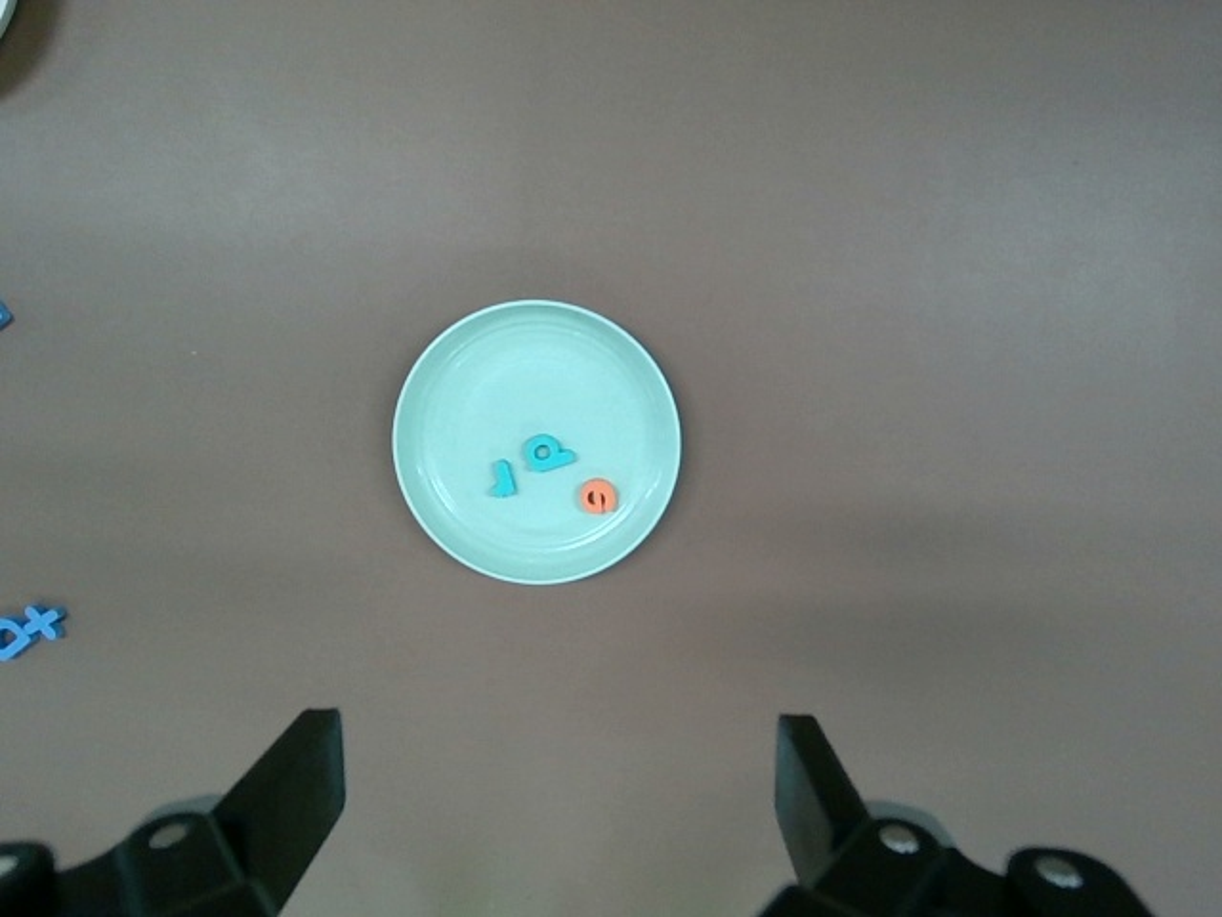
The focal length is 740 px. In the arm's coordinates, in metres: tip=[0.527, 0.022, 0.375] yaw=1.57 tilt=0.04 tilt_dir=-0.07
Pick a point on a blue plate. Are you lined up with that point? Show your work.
Blue plate: pixel (537, 444)
Going straight down, the gripper lands at: (597, 462)
Error right in the image ≈ -0.042 m
Error up in the image ≈ 0.014 m
Image right, in the arm's axes = (cos(yaw), sin(yaw)) = (cos(1.57), sin(1.57)) = (0.001, 1.000)
Image up, in the arm's axes = (-sin(yaw), cos(yaw)) = (-1.000, 0.001)
Move = error right × image right + error up × image up = -0.042 × (0.001, 1.000) + 0.014 × (-1.000, 0.001) = (-0.014, -0.042) m
New position = tip + move = (0.527, 0.022) + (-0.014, -0.042) = (0.513, -0.020) m
Length of the move = √((-0.014)² + (-0.042)²) = 0.044 m
Lined up (within 0.02 m)? 0.044 ≥ 0.02, so no
